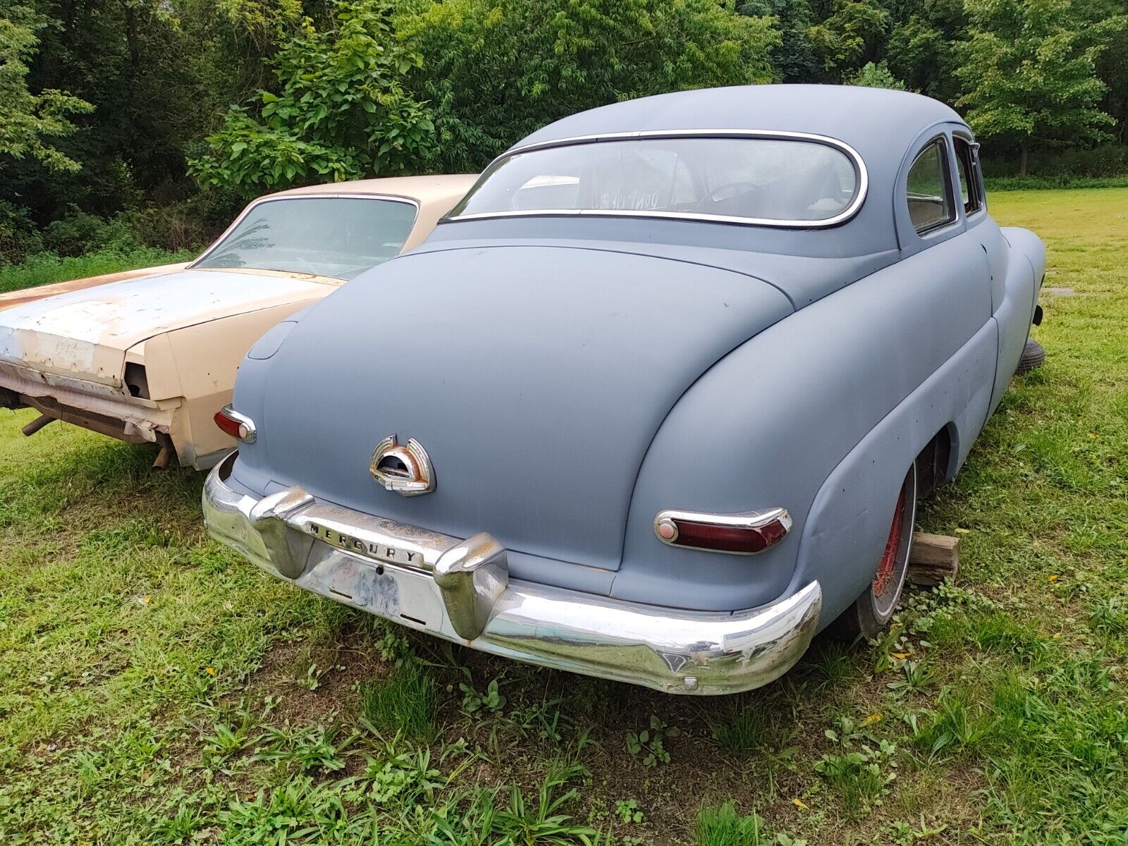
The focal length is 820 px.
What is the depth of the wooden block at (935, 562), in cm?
271.5
